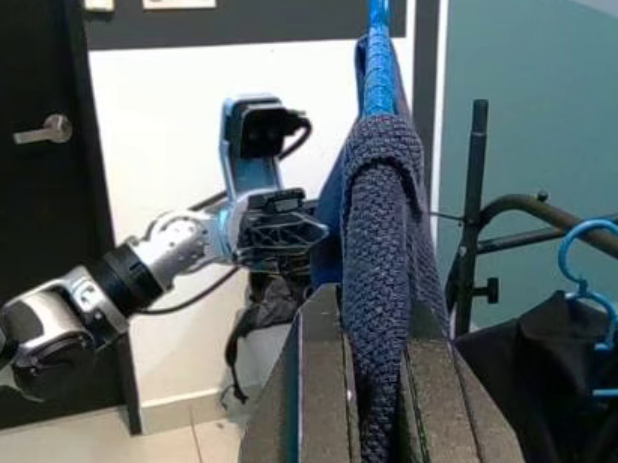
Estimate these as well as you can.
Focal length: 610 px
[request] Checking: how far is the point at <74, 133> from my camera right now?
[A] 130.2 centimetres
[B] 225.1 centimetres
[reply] A
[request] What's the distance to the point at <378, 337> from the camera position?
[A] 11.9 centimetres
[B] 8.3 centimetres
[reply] B
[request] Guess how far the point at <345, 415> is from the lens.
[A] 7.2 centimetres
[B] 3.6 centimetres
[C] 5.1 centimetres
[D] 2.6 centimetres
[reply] A
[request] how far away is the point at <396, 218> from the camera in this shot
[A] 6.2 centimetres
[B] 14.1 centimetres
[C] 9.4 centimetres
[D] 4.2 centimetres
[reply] C
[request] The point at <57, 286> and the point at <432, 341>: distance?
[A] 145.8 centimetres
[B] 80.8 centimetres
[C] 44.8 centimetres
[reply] C
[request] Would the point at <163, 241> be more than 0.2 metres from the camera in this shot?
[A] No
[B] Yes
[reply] B
